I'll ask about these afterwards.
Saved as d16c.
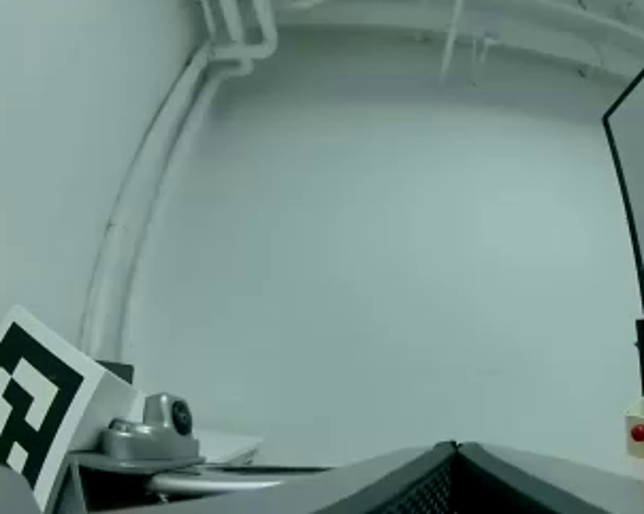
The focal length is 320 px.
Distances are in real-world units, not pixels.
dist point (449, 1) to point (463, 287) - 1.90 m
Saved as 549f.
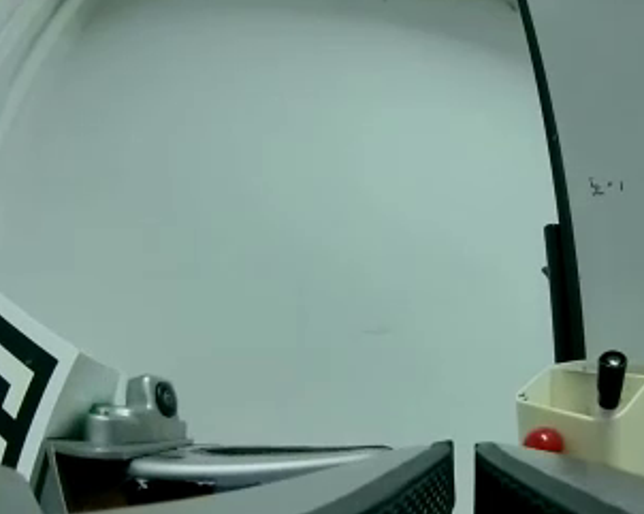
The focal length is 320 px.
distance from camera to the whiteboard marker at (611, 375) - 0.13 m
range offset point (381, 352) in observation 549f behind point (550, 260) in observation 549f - 0.95 m
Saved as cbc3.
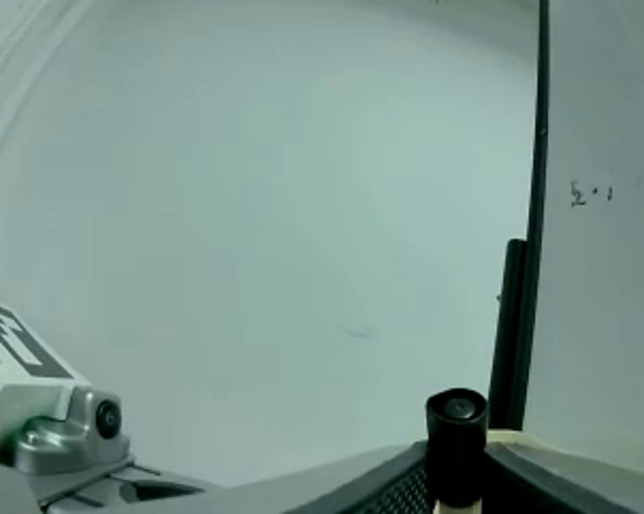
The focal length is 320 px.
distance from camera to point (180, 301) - 1.26 m
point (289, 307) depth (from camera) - 1.24 m
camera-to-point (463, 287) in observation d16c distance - 1.51 m
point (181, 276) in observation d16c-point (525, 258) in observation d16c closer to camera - point (525, 258) in observation d16c
